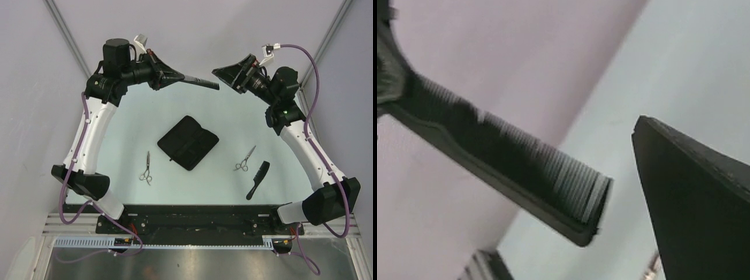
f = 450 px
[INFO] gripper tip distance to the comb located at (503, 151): 0.048 m
